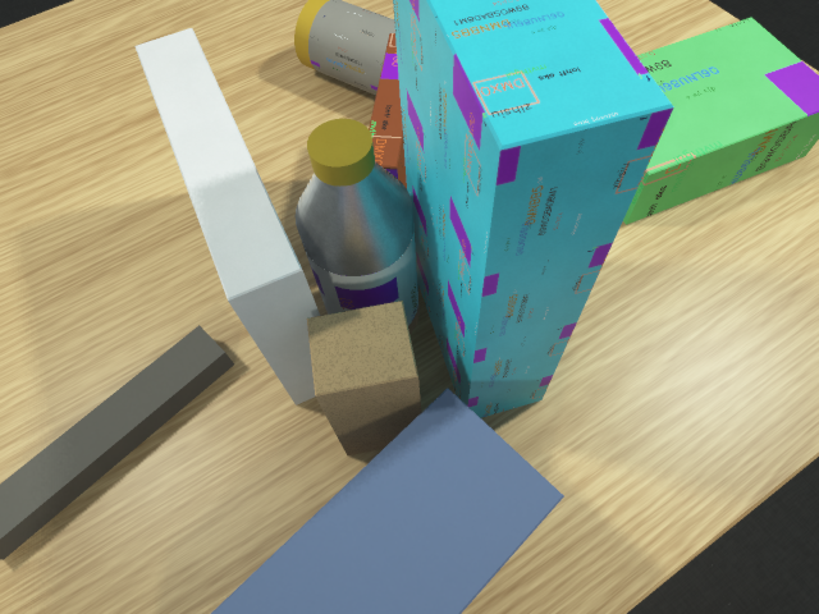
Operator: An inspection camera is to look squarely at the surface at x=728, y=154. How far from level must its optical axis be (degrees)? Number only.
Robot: 0
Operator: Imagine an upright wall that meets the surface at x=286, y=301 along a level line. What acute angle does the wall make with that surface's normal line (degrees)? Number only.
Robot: 90
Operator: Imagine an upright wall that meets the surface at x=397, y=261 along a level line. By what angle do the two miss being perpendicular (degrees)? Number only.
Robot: 90
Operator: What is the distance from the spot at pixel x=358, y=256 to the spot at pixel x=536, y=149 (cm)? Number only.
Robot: 14.6
